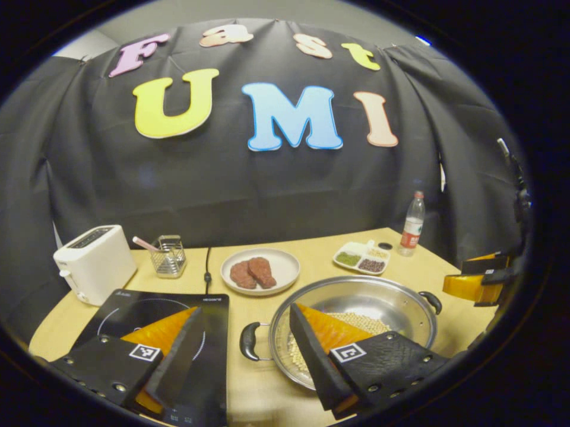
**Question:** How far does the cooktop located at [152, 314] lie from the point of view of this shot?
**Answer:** 241 millimetres or so.

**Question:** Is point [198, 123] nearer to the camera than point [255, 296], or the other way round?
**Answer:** Looks like point [255, 296].

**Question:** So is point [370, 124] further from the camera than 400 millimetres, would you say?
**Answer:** yes

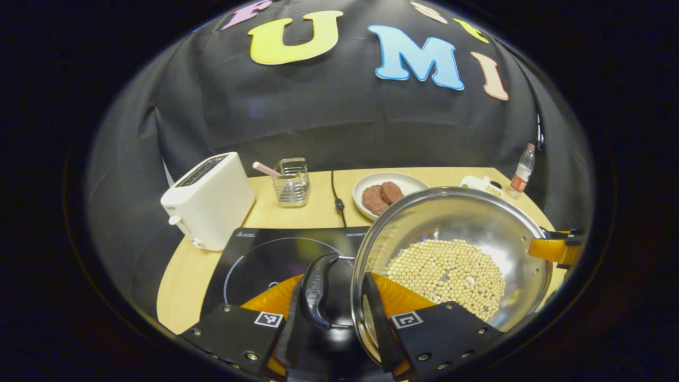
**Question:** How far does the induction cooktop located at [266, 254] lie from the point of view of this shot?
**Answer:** 251 millimetres or so.

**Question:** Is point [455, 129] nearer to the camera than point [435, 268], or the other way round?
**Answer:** Looks like point [435, 268].

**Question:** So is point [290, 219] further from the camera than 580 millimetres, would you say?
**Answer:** no

